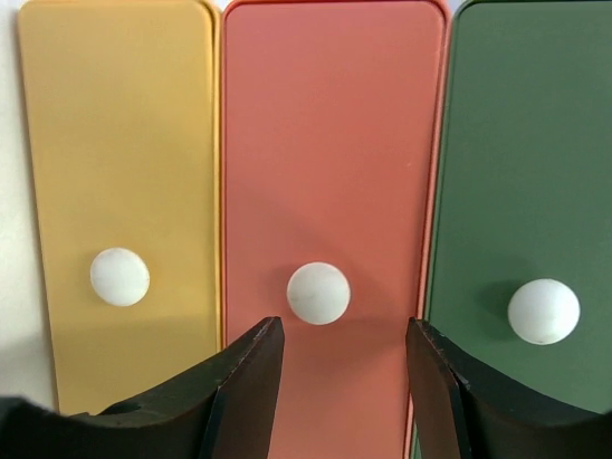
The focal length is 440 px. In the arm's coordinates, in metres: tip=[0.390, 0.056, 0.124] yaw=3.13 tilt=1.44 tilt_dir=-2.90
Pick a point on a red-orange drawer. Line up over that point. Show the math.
Red-orange drawer: pixel (332, 84)
Going straight down, the gripper lands at: (342, 327)
Gap right in the image: about 0.032 m (measured parallel to the ground, though from here the point appears left of the landing spot)
Gap up in the image: about 0.071 m
Image right, in the arm's axes = (cos(yaw), sin(yaw)) = (cos(3.13), sin(3.13)) = (-1.000, 0.012)
Image up, in the arm's axes = (-sin(yaw), cos(yaw)) = (-0.012, -1.000)
Move = gap right * image right + gap up * image up = 0.032 * (-1.000, 0.012) + 0.071 * (-0.012, -1.000) = (-0.033, -0.071) m
New position = tip + move = (0.390, 0.056) + (-0.033, -0.071) = (0.357, -0.015) m
Distance to move = sqrt((-0.033)^2 + (-0.071)^2) = 0.078 m
Lined up to begin with (within 0.02 m)? 0.078 >= 0.02, so no
